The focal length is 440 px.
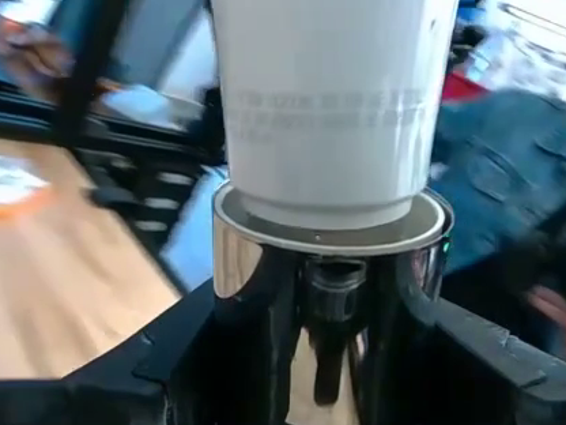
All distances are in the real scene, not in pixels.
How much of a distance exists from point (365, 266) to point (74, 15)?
0.48 metres

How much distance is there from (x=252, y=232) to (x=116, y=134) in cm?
53.1

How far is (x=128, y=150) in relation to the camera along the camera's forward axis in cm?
55.8

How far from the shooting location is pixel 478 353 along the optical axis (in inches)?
2.62

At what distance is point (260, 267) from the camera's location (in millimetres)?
67

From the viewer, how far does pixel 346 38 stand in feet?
0.19

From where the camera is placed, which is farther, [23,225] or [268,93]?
[23,225]

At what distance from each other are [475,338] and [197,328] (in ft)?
0.15

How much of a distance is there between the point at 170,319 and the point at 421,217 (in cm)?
4.5

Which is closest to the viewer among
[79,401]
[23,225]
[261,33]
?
[79,401]

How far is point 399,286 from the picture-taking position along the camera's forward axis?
0.216 ft

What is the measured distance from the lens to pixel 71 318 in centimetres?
29.8

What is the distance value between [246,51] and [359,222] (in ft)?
0.10

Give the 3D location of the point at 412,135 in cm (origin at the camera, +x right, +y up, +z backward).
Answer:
(1.9, 1.1, -6.6)

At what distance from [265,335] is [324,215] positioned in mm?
21

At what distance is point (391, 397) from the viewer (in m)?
0.07

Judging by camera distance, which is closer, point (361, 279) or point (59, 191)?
point (361, 279)

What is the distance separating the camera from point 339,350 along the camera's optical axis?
2.63 inches

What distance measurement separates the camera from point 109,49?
0.46 metres

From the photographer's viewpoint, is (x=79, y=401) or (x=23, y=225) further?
(x=23, y=225)

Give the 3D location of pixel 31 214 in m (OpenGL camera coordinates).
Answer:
(-0.216, -0.002, -0.367)

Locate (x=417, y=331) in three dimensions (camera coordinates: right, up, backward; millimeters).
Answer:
(21, -19, -70)

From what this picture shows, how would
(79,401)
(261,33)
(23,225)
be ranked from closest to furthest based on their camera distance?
(79,401)
(261,33)
(23,225)
